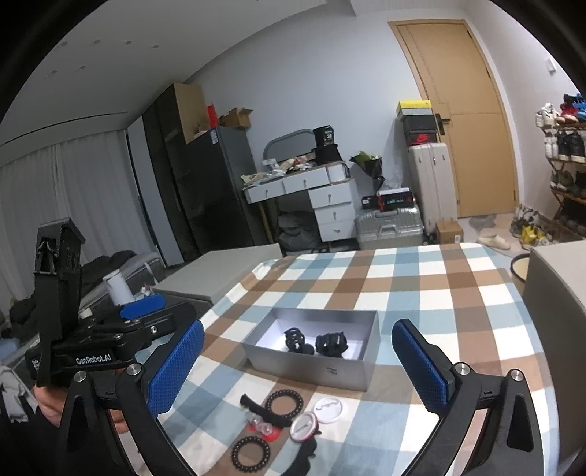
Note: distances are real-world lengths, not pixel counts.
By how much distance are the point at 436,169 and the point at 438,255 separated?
1.195 metres

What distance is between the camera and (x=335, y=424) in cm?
20.8

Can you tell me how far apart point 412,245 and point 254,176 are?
5.242 ft

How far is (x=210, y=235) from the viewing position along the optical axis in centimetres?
241.2

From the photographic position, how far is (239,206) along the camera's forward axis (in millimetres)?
2071

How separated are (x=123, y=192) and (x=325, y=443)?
146.81 inches

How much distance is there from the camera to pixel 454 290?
360 mm

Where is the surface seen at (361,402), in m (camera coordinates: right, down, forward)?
(0.077, 0.183, 0.229)

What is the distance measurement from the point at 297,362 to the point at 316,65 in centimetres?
247.0

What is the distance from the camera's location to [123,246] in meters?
2.568

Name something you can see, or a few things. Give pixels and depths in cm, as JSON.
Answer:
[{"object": "grey open box", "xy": [330, 371], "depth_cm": 25.0}]

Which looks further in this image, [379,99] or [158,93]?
[158,93]

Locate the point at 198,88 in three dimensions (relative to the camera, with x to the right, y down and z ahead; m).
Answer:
(-1.301, -2.147, 2.118)

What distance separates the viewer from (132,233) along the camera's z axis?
268.3 cm

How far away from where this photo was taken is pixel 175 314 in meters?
0.142

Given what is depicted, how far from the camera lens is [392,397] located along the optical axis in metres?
0.220

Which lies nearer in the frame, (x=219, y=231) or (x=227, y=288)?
(x=227, y=288)

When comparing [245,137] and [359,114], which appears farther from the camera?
[245,137]
